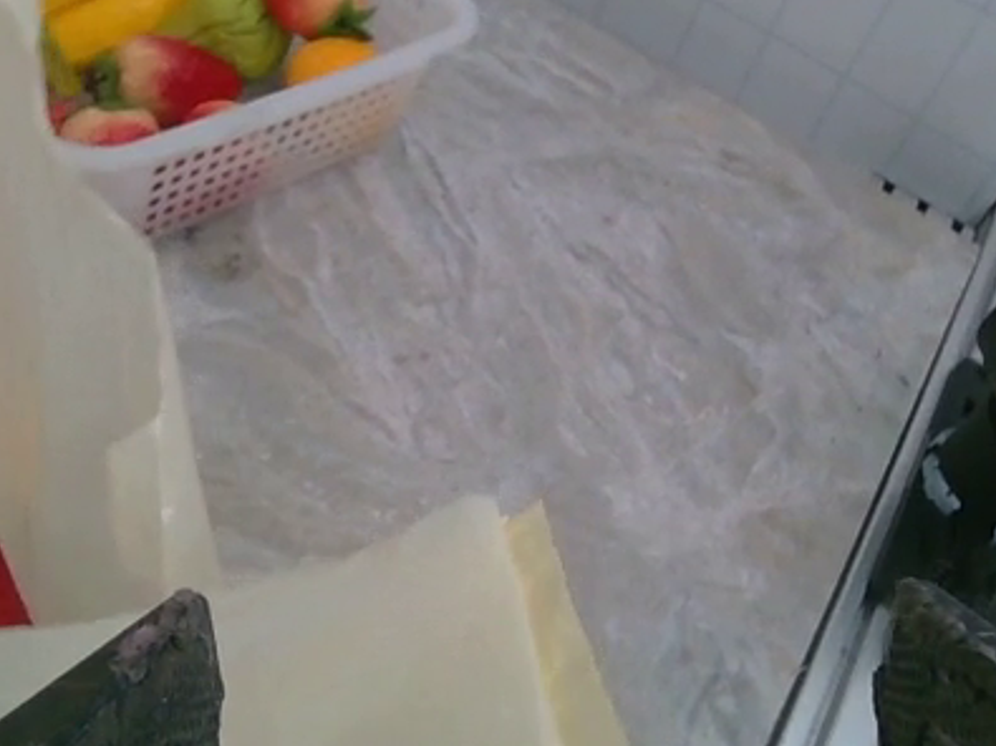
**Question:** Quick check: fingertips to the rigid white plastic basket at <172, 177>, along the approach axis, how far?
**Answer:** 38.0 centimeters.

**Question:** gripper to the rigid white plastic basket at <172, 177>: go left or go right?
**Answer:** Left.

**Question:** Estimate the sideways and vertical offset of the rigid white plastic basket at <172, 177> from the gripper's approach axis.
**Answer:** Left: 17.9 centimeters / down: 9.3 centimeters.

